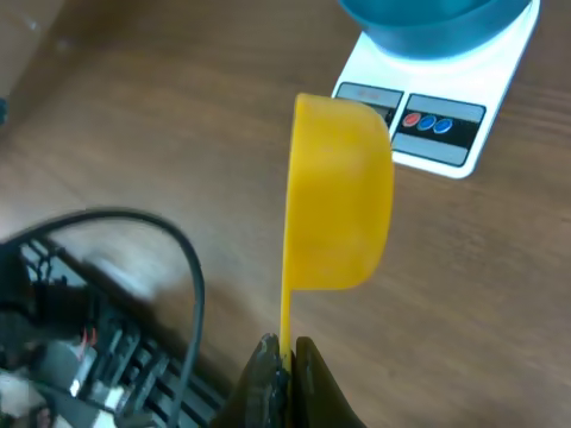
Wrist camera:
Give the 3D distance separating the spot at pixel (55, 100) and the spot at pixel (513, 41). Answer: Approximately 72.5 cm.
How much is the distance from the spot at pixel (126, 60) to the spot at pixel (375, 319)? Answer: Approximately 57.4 cm.
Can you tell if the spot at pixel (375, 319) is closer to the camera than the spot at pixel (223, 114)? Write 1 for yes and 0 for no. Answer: 1
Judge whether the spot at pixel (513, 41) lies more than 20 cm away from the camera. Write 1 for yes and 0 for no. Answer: 1
